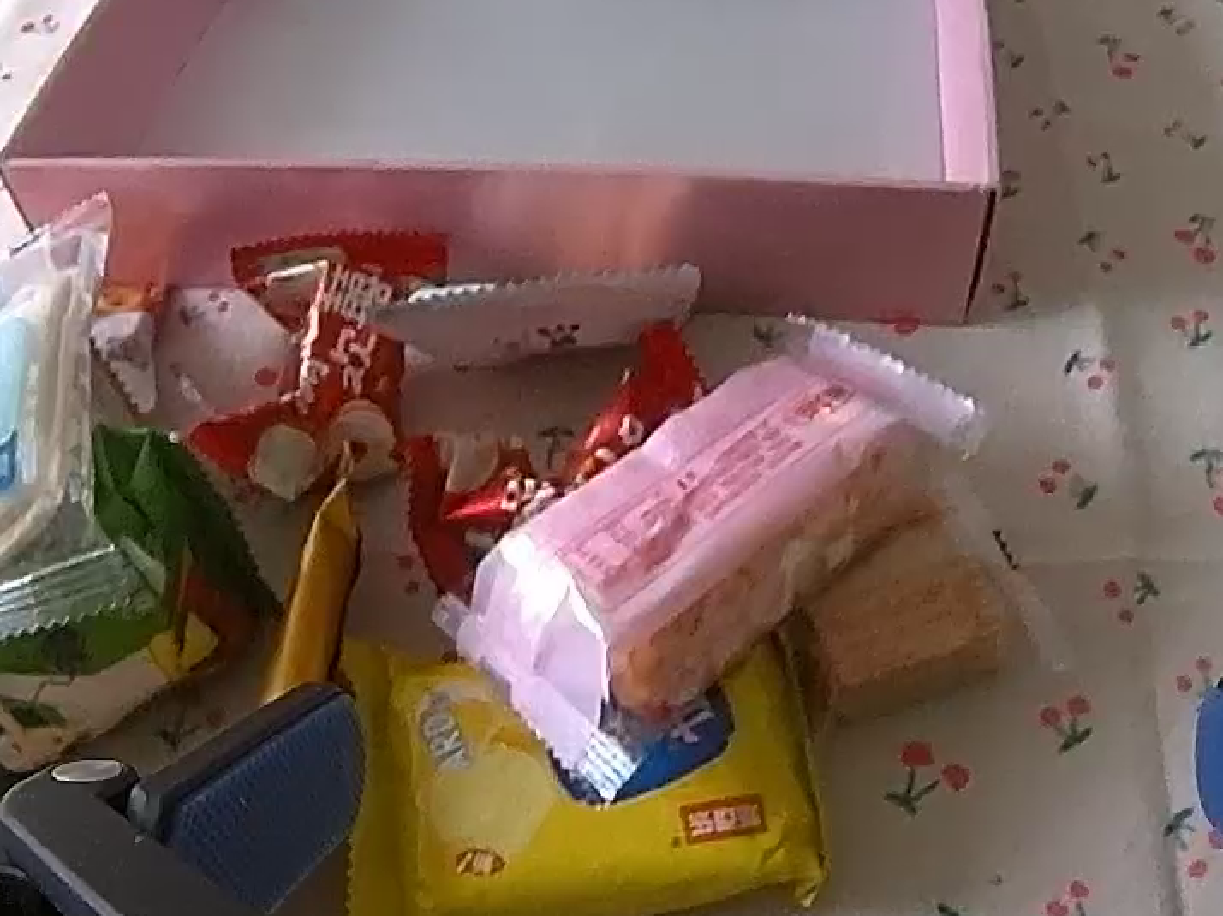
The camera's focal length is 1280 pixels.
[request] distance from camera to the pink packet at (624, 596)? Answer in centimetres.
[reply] 21.0 centimetres
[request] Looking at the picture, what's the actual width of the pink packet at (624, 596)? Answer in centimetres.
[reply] 4.0 centimetres
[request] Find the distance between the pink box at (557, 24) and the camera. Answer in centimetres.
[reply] 38.8 centimetres
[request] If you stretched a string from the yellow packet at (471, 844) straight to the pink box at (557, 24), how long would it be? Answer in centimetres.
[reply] 26.3 centimetres
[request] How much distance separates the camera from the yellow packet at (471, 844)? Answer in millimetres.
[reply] 212 millimetres
